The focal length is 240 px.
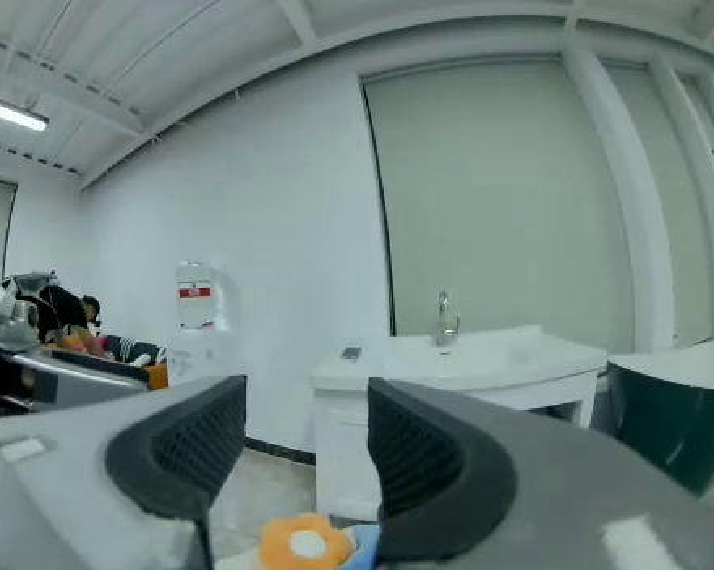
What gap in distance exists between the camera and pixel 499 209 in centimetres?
131.1

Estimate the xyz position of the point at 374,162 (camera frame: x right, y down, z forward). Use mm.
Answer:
(126, -723, 1372)

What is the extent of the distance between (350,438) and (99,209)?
3665 millimetres

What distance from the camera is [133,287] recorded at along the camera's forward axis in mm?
1716

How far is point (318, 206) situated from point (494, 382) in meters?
1.189

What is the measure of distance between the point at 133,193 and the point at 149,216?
513mm

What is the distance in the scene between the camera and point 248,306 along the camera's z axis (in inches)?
56.30

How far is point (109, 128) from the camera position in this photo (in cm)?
144.3

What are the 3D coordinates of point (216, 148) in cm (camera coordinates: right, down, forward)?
(-107.1, -107.9, 153.1)

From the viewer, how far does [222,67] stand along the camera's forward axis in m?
1.315

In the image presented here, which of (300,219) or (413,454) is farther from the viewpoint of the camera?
(300,219)

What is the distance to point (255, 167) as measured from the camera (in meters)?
1.452

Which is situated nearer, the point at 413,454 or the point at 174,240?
the point at 413,454

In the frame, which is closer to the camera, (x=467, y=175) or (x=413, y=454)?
(x=413, y=454)

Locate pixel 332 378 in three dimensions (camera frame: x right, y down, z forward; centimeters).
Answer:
(-7.0, 29.5, 75.7)

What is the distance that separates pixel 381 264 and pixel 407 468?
1.247 meters

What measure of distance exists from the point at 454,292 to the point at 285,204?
1105mm

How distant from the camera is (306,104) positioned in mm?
1392

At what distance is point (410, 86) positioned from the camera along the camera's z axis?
55.08 inches

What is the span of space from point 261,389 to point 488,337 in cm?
130.3

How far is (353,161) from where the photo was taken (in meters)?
1.338
